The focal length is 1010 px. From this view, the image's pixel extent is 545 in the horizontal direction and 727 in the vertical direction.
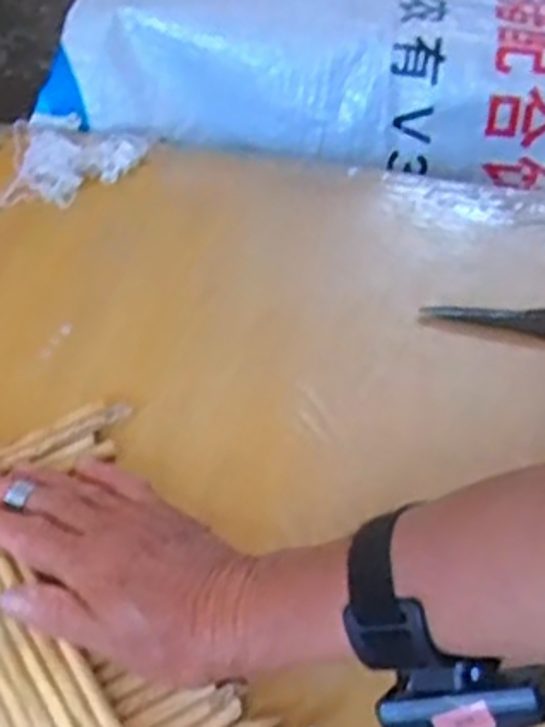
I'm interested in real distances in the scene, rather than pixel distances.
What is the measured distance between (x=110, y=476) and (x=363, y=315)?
19.1 cm

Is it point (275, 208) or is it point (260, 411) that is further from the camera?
point (275, 208)

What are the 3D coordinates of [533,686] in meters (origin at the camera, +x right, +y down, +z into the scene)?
(0.104, 0.127, 0.405)

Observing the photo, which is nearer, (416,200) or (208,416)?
(208,416)

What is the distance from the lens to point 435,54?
70.9 centimetres

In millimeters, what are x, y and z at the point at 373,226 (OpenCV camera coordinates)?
(66, -90, 651)

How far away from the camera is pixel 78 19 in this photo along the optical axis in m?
0.740

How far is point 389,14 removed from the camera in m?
0.735

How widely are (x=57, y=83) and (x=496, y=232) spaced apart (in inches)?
13.45

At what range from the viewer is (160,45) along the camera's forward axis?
0.740 metres

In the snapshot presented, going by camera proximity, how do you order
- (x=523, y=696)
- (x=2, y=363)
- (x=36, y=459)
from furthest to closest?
(x=2, y=363), (x=36, y=459), (x=523, y=696)

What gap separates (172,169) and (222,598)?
0.361 metres

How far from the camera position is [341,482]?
0.543 m

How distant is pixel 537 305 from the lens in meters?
0.635

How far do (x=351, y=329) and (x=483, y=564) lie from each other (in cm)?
25.7

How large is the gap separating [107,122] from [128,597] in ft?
1.385

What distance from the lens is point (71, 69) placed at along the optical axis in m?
0.738

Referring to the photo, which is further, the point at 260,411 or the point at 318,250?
the point at 318,250

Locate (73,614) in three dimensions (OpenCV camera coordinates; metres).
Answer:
(-0.086, 0.107, 0.446)

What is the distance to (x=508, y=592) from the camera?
36.1cm

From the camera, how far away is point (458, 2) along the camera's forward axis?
74.2 cm

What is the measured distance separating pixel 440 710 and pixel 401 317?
10.21 inches

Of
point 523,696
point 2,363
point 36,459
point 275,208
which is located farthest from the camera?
point 275,208
